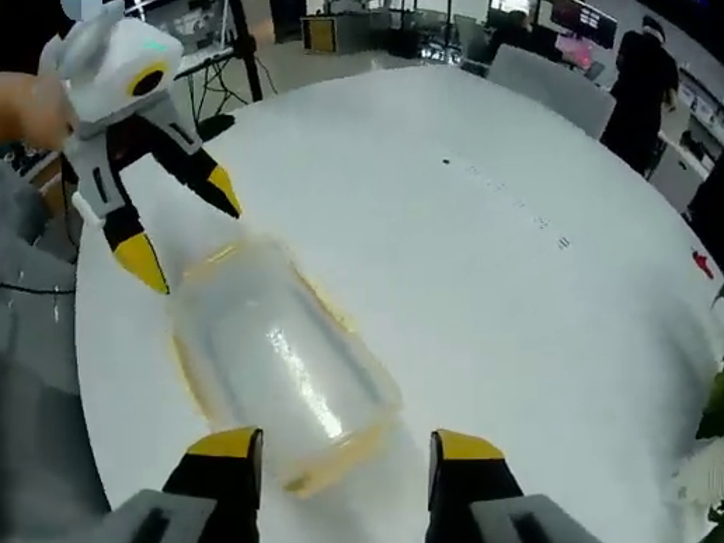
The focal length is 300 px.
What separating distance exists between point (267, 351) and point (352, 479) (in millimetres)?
134

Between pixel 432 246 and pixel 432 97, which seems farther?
pixel 432 97

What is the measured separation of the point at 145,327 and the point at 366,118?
20.07 inches

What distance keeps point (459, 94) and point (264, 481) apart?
0.841 meters

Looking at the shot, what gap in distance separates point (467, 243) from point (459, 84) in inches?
25.46

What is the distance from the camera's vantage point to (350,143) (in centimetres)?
45.8

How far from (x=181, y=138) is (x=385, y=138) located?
359mm

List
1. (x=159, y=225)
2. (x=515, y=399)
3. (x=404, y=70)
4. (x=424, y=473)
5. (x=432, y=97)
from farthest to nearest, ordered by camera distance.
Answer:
(x=404, y=70), (x=432, y=97), (x=159, y=225), (x=515, y=399), (x=424, y=473)

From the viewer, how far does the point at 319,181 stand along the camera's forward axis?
0.393 m

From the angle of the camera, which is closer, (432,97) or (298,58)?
(432,97)

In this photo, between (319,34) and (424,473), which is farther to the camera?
(319,34)

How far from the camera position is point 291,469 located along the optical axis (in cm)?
18.8

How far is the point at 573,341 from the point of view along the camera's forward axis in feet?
0.807

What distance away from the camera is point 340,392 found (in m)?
0.228

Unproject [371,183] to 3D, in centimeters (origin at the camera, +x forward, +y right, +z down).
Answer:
(38.9, 1.3, -12.0)

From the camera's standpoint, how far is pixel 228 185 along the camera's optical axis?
0.221 metres

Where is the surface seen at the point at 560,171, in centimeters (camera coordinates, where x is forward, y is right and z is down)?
(43.6, 36.9, -18.8)

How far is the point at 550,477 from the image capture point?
0.556ft

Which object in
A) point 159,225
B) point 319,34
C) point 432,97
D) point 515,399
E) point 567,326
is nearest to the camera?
point 515,399

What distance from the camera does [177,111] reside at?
0.575 ft

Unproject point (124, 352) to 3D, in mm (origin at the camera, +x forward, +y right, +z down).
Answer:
(241, -262, 87)

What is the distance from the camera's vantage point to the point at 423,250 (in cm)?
31.7

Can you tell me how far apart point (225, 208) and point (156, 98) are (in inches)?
4.49
